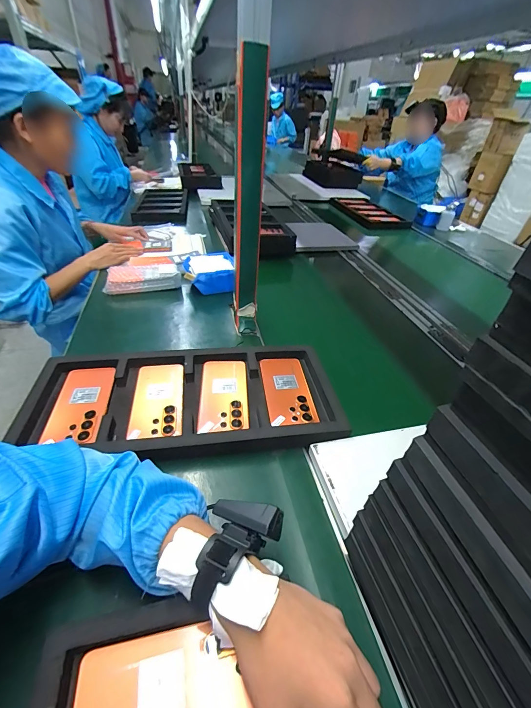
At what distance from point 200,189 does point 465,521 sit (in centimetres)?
187.1

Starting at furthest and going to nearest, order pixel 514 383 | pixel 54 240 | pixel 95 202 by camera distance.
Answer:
pixel 95 202 → pixel 54 240 → pixel 514 383

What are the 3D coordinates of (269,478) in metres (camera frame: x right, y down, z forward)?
(0.005, 0.173, 0.438)

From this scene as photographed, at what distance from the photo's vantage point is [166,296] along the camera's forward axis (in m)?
0.853

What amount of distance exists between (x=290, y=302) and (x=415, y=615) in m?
1.073

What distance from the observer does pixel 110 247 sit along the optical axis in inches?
37.48

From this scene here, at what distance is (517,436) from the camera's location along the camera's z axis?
191mm

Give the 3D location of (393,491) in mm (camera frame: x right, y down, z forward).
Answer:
(112, 121, 277)

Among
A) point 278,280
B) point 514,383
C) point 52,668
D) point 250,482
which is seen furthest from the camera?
point 278,280

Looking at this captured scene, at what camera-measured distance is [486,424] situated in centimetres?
20.4

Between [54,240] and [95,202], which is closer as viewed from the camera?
[54,240]

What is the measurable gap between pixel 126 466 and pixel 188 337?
37.4cm

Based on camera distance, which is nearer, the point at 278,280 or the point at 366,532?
the point at 366,532

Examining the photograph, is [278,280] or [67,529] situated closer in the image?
[67,529]

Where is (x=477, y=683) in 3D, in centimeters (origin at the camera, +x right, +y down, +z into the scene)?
(13.7, 21.3, 20.0)

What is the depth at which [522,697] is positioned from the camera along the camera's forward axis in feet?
0.567

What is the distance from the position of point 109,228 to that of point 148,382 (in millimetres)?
781

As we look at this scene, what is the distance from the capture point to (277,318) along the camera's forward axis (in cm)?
126.8

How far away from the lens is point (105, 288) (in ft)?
2.620

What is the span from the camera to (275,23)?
1660 mm

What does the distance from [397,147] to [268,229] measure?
178.7cm

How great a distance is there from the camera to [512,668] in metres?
0.179

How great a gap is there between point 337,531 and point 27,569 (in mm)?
330
